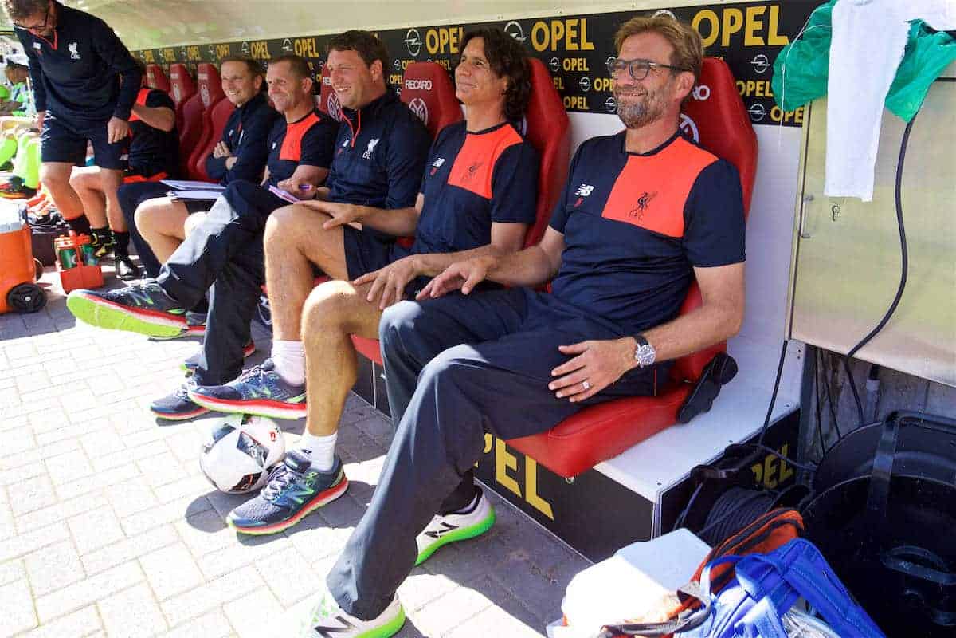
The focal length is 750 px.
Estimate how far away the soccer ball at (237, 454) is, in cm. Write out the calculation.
Edges: (199, 454), (284, 454)
Physical size ≈ 26.6 cm
Size in pixels = 284 − 199 = 85 px
Distance from the camera = focal length × physical size ÷ size in pixels = 750 × 26.6 ÷ 85 = 234.7 cm
